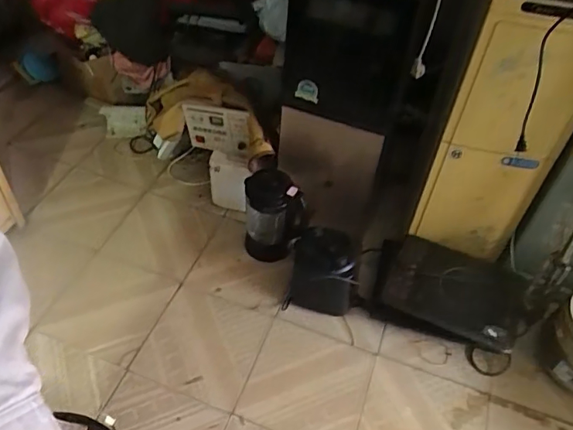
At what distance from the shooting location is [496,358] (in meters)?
1.312

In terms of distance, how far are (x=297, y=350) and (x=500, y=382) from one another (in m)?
0.514

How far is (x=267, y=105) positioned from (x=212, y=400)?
2.605 feet

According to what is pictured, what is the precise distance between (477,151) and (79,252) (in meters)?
1.079

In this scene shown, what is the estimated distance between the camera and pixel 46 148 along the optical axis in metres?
1.663

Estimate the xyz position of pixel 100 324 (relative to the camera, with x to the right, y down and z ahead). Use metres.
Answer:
(-0.481, 0.283, 1.296)

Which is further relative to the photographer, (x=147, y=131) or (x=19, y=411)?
(x=147, y=131)

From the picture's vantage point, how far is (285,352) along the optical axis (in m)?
1.290

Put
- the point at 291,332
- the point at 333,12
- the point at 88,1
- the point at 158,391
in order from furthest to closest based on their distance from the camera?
the point at 88,1, the point at 291,332, the point at 158,391, the point at 333,12

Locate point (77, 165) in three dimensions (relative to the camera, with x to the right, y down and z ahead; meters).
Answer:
(-0.674, -0.159, 1.614)

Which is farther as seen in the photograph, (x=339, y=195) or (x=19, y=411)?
(x=339, y=195)

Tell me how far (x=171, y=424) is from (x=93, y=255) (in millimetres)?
524

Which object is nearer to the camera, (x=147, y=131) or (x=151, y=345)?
(x=151, y=345)

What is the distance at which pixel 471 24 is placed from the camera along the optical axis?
3.914 feet

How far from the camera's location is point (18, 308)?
0.320 metres

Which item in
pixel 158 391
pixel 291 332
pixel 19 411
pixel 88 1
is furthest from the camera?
pixel 88 1

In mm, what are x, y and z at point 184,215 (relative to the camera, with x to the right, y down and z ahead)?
(-309, 1, 1524)

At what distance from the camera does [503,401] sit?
4.132 ft

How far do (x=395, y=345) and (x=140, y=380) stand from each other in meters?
0.640

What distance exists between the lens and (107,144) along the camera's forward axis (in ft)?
5.440

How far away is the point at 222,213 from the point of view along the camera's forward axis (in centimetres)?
151.9

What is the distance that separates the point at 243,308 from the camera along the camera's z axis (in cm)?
135.5

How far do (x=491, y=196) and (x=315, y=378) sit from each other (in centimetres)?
62.3
